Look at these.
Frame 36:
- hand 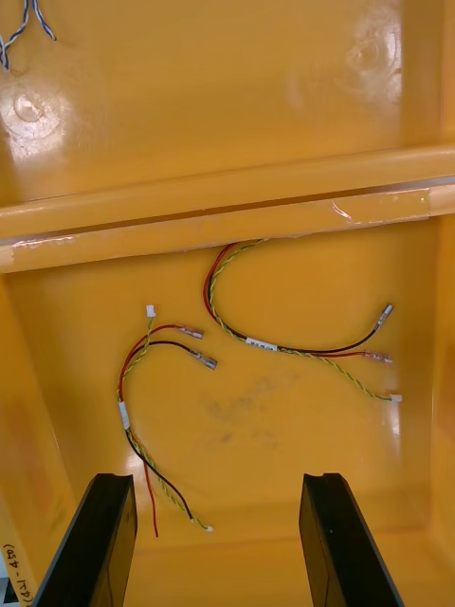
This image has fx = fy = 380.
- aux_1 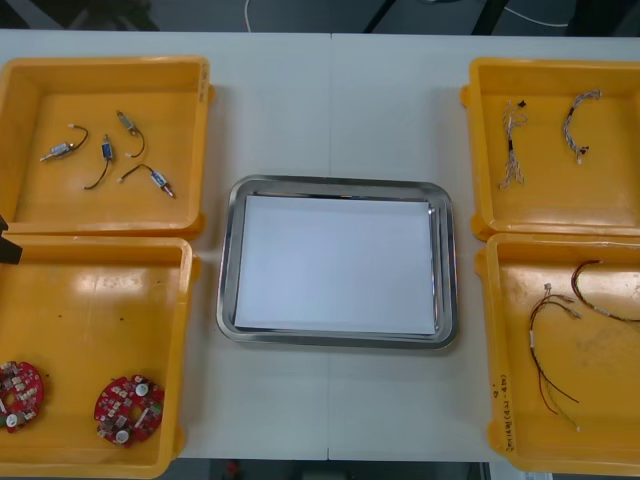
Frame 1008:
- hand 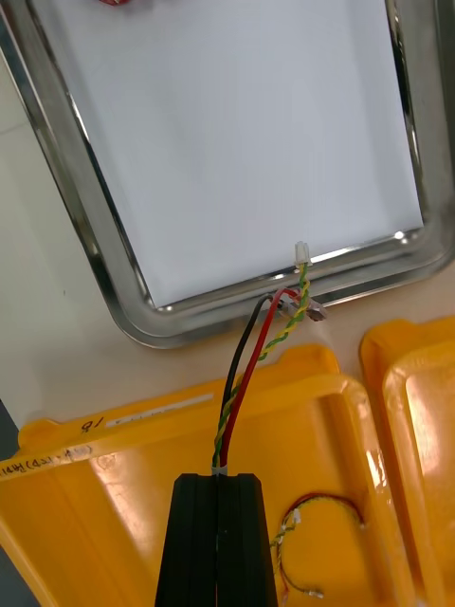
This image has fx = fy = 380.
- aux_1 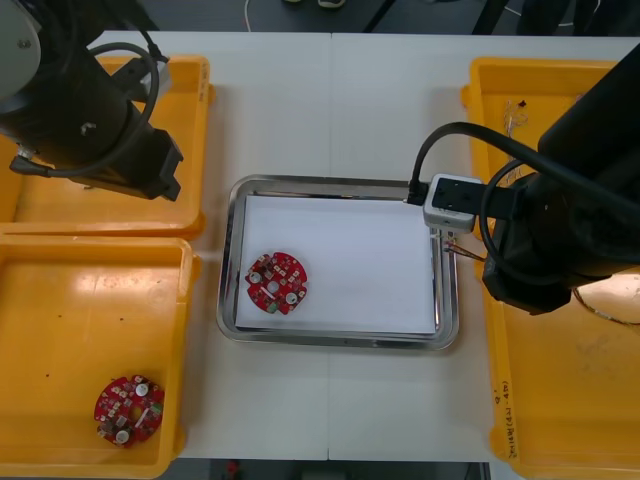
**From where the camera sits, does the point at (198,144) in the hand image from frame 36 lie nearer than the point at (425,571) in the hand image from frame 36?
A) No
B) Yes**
B

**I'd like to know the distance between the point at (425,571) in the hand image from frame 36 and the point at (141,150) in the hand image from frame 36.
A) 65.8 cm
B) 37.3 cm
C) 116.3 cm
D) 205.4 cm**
B

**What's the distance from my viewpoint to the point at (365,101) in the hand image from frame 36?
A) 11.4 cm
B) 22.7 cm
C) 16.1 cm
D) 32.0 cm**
B

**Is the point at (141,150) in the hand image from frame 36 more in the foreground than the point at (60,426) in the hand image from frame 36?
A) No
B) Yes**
B

